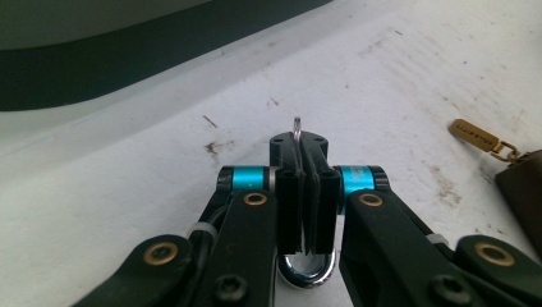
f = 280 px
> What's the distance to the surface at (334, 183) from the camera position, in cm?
7.8 cm
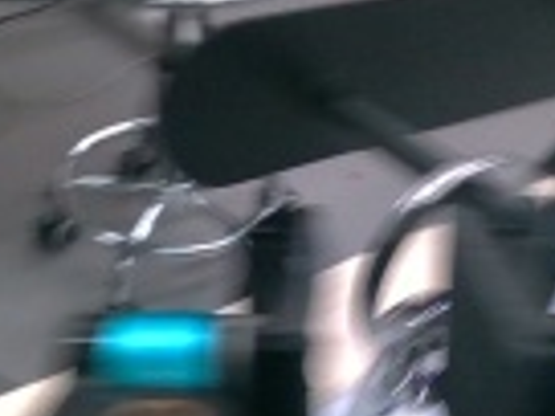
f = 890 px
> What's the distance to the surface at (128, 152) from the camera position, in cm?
155.0 cm
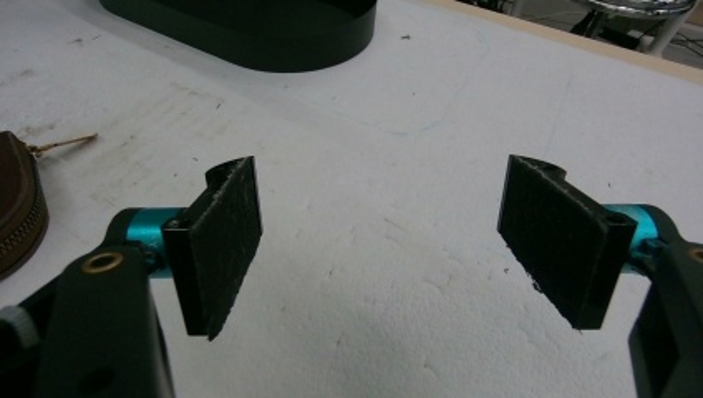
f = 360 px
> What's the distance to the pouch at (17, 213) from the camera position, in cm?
16.4 cm
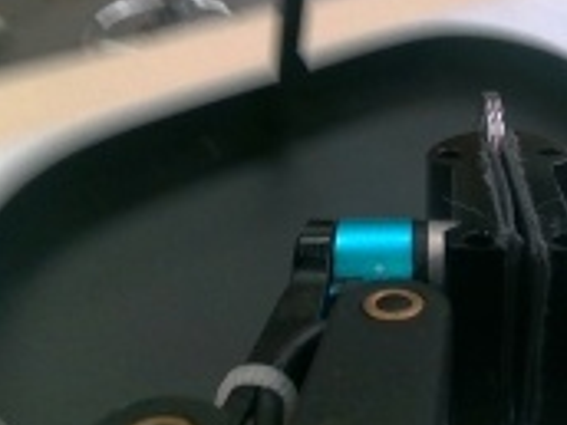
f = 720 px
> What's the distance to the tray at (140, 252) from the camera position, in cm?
28.5 cm
